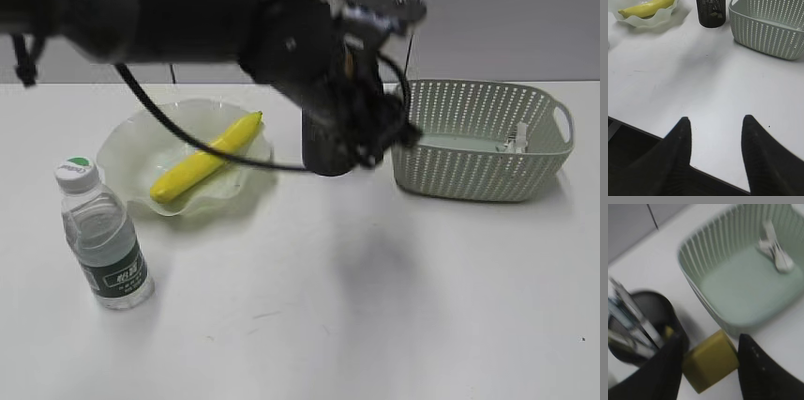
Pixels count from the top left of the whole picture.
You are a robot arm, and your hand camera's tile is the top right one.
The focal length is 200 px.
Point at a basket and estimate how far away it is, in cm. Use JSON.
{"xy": [775, 33], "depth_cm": 40.2}
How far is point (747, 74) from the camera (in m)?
0.434
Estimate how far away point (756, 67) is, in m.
0.446
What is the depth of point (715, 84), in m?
0.420
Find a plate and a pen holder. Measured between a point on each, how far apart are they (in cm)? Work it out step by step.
Plate: pixel (645, 19), depth ≈ 51.6 cm
Pen holder: pixel (711, 12), depth ≈ 51.0 cm
Difference in the image plane ≈ 16.9 cm
Depth difference = 51.6 − 51.0 = 0.6 cm
Straight-line distance = √(difference in the image plane² + depth difference²) = √(16.9² + 0.6²) = 16.9 cm
